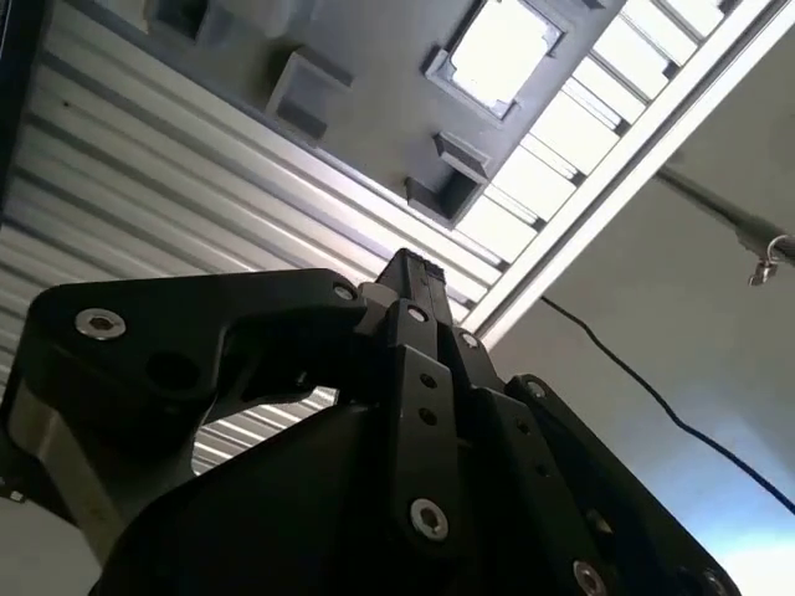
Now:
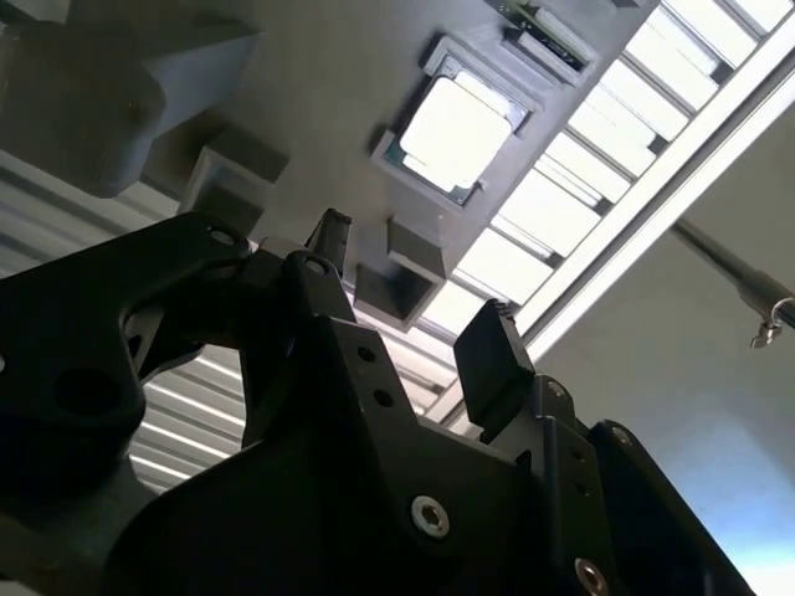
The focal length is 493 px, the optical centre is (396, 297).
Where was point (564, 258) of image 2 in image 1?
[586, 177]
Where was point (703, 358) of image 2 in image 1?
[701, 338]
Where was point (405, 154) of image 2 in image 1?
[455, 70]
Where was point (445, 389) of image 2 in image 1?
[475, 304]
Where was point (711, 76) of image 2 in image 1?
[718, 6]
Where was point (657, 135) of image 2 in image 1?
[670, 61]
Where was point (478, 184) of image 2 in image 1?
[515, 101]
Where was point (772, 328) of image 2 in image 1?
[768, 266]
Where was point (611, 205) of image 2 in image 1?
[629, 126]
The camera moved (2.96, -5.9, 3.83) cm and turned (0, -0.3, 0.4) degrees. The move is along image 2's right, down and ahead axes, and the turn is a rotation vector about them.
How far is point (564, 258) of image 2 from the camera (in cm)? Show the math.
Match in image 1: (586, 177)
Lens distortion: small
With the camera's turn undone = (586, 177) rotated by (0, 0.3, -0.4) degrees = (588, 175)
Shift in y = 175 - 258 = -83 px
Pixels from centre = 175 - 297 = -122 px
Depth = (focal length * move down - pixels from centre * move ahead) / shift = (493 * (-5.9) - (-122) * 3.83) / (-83) = (-2908.7 - (-467.26)) / (-83) = -2441.44 / (-83) = 29.4 cm
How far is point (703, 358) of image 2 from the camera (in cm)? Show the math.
Match in image 1: (701, 338)
Lens distortion: small
With the camera's turn undone = (701, 338) rotated by (0, 0.3, -0.4) degrees = (705, 336)
Shift in y = 336 - 358 = -22 px
Pixels from centre = 336 - 297 = 39 px
Depth = (focal length * move down - pixels from centre * move ahead) / shift = (493 * (-5.9) - 39 * 3.83) / (-22) = (-2908.7 - 149.37) / (-22) = -3058.07 / (-22) = 139.0 cm
